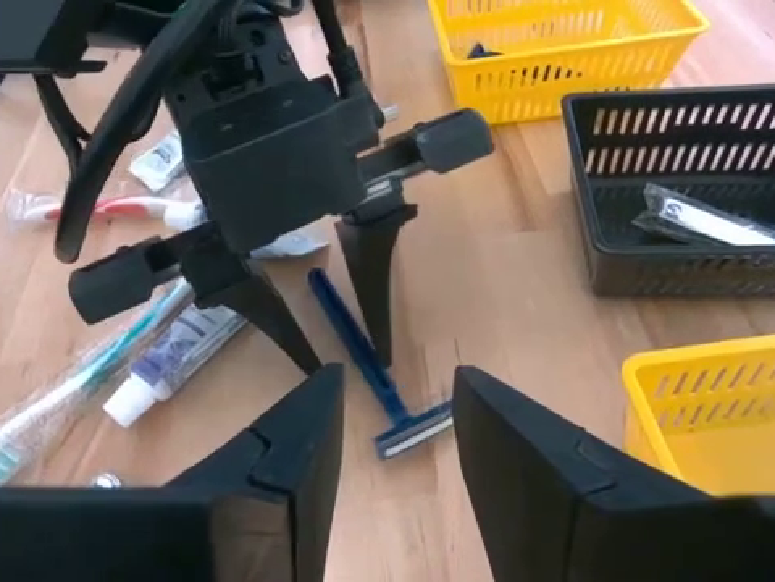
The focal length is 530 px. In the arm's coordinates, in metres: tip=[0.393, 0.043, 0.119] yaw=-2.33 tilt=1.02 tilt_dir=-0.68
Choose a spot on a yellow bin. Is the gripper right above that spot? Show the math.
Yellow bin: pixel (562, 52)
Where the gripper would land: (427, 538)
Offset right in the image ≈ 0.102 m
Offset up in the image ≈ 0.253 m
Image right, in the arm's axes = (cos(yaw), sin(yaw)) = (cos(-2.33), sin(-2.33)) = (-0.688, -0.725)
Image up, in the arm's axes = (-sin(yaw), cos(yaw)) = (0.725, -0.688)
Move = offset right * image right + offset up * image up = 0.102 * (-0.688, -0.725) + 0.253 * (0.725, -0.688) = (0.113, -0.248) m
Goal = tip + move = (0.393, 0.043) + (0.113, -0.248) = (0.506, -0.205) m
Length of the move = sqrt(0.113^2 + (-0.248)^2) = 0.273 m
Lined up (within 0.02 m)? 0.273 >= 0.02, so no
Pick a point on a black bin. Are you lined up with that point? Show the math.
Black bin: pixel (751, 193)
Where the gripper would land: (427, 538)
Offset right in the image ≈ 0.198 m
Offset up in the image ≈ 0.175 m
Image right, in the arm's axes = (cos(yaw), sin(yaw)) = (cos(-2.33), sin(-2.33)) = (-0.688, -0.725)
Image up, in the arm's axes = (-sin(yaw), cos(yaw)) = (0.725, -0.688)
Move = offset right * image right + offset up * image up = 0.198 * (-0.688, -0.725) + 0.175 * (0.725, -0.688) = (-0.009, -0.264) m
Goal = tip + move = (0.393, 0.043) + (-0.009, -0.264) = (0.384, -0.221) m
Length of the move = sqrt((-0.009)^2 + (-0.264)^2) = 0.264 m
Lined up (within 0.02 m)? 0.264 >= 0.02, so no
